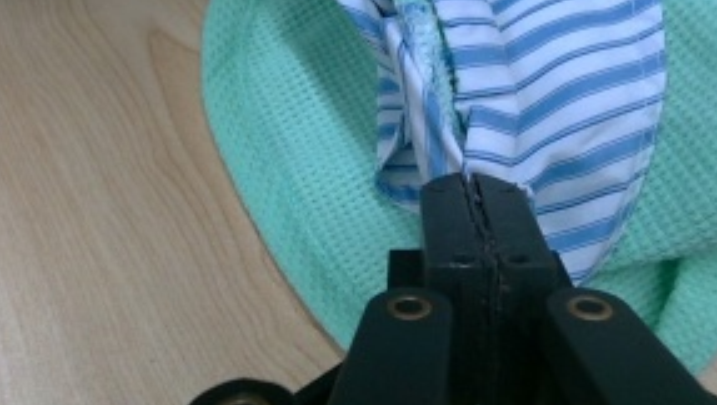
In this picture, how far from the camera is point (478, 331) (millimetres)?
76

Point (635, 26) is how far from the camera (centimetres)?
11.0

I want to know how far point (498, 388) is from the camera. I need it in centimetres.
7.7

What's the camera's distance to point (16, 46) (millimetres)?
173

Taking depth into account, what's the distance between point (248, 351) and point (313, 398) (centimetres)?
7.7

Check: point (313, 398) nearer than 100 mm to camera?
Yes

